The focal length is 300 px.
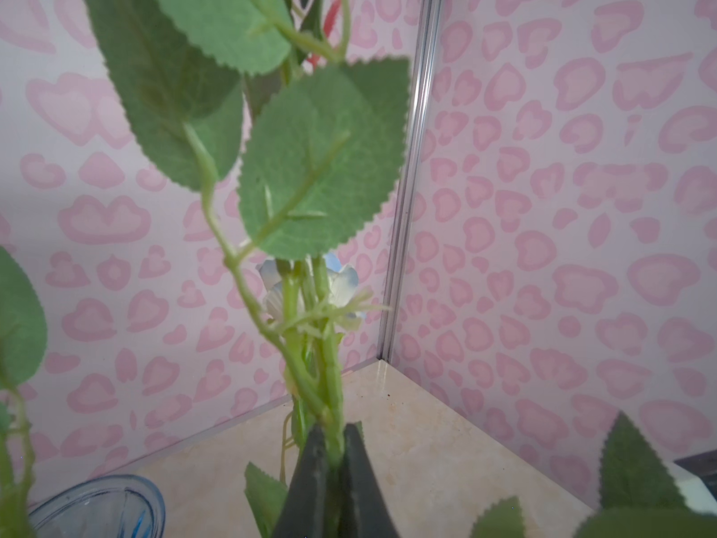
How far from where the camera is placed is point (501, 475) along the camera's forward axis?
551 millimetres

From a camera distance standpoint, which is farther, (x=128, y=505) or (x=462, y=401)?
(x=462, y=401)

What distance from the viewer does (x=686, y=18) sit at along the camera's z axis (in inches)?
16.86

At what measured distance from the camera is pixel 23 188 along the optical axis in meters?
0.325

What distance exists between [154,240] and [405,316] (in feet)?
1.987

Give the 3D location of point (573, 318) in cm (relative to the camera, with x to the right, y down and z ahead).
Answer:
(37.1, 8.0, 55.6)

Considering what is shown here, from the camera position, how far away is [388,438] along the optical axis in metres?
0.587

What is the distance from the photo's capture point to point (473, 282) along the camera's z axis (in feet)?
2.215

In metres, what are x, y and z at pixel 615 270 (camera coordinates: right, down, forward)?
(0.402, 0.002, 0.509)

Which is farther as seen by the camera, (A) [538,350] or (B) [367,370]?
(B) [367,370]

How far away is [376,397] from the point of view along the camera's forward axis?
27.16 inches

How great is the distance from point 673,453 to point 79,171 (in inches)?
36.02

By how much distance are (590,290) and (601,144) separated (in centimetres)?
21.8

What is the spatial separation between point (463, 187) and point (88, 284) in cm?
68.2

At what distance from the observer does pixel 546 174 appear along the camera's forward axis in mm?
556

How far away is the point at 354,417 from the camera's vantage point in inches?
24.67

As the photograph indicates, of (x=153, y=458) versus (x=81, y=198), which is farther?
(x=153, y=458)

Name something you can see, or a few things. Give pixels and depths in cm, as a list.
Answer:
- peony stem (333, 410): 8.7 cm
